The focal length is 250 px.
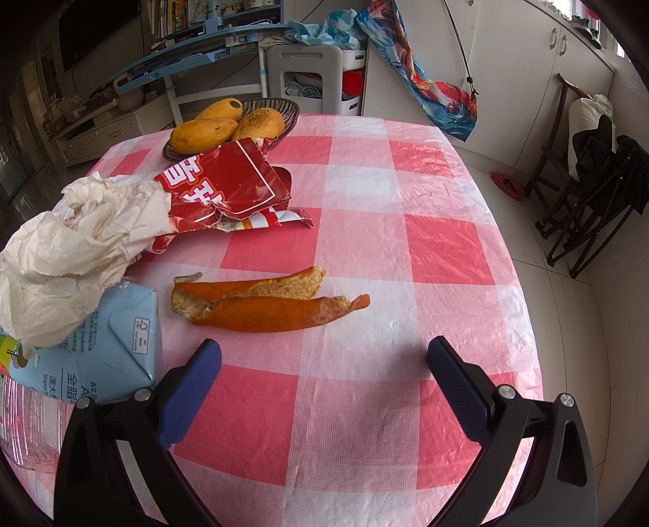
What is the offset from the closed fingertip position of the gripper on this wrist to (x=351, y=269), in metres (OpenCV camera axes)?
(0.014, -0.038, 0.006)

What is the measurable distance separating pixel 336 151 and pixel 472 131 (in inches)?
40.80

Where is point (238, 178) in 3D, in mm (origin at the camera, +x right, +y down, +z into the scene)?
(-57, -62, 151)

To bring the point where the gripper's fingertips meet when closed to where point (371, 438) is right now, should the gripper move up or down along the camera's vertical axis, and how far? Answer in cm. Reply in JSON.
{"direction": "down", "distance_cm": 3.4}

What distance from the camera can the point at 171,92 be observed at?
901mm

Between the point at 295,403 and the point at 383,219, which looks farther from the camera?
the point at 383,219

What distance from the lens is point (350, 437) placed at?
0.087 m

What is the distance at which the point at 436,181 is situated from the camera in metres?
0.183

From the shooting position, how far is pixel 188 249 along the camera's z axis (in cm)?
14.4

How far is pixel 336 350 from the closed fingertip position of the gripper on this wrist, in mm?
20

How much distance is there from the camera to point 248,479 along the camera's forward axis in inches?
2.95

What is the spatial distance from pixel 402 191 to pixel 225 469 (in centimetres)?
20.4

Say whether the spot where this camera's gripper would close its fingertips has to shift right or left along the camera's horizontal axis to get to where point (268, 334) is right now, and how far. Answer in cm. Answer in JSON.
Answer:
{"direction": "left", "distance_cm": 2.8}

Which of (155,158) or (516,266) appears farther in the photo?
(516,266)

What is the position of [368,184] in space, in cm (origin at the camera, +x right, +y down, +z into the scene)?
(3.3, -6.6, 17.8)

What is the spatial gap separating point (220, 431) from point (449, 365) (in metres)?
0.101

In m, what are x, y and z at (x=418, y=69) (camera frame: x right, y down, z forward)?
(0.356, -0.767, 0.655)

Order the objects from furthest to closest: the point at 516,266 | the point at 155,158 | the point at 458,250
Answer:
the point at 516,266 > the point at 155,158 > the point at 458,250

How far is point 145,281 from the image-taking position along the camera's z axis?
130 mm

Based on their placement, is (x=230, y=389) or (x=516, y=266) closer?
(x=230, y=389)

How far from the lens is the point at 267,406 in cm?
9.5

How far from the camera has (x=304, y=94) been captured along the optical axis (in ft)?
2.845

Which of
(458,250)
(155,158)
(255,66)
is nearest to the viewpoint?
(458,250)

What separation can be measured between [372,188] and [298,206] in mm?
58

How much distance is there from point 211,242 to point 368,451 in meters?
0.145

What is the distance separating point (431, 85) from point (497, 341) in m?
0.995

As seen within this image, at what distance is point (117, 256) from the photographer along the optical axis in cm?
9.1
